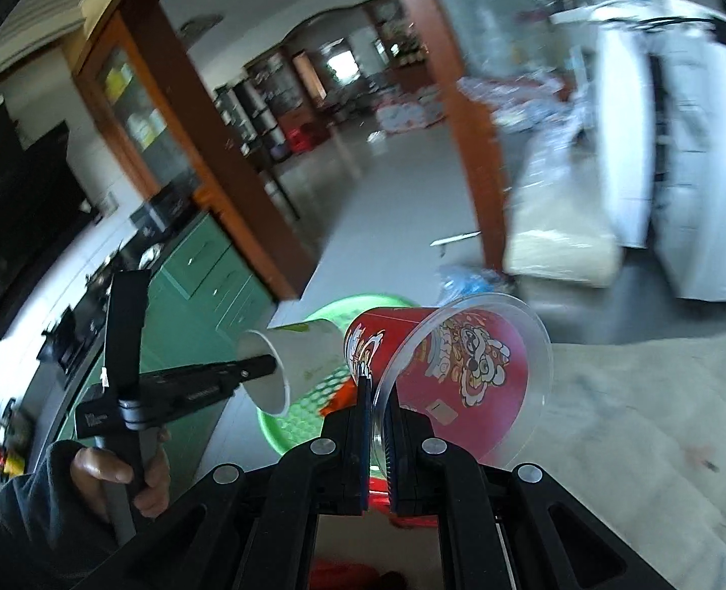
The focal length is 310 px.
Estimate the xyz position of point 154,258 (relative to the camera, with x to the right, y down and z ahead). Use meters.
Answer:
(-0.934, -0.173, 1.155)

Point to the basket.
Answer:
(297,415)

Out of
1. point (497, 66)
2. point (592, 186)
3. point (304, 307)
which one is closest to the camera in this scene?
point (592, 186)

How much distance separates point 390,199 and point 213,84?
4.219 metres

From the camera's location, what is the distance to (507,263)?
30.8 cm

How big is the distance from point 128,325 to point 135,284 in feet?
0.089

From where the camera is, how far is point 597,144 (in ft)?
0.663

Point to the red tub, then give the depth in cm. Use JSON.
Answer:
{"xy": [454, 369], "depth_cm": 15.9}

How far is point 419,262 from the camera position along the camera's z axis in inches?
62.99

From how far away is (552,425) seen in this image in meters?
0.180

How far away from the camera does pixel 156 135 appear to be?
121.8cm

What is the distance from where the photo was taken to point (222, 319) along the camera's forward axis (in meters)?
1.454

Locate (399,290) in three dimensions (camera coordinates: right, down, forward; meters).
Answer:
(0.179, -0.020, 1.507)

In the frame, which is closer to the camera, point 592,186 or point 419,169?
point 592,186

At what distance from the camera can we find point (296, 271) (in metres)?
1.791

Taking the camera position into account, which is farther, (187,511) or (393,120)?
(393,120)

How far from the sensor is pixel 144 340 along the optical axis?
1.072m

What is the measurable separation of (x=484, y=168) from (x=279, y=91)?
502.8 cm

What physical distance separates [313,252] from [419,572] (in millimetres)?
1938
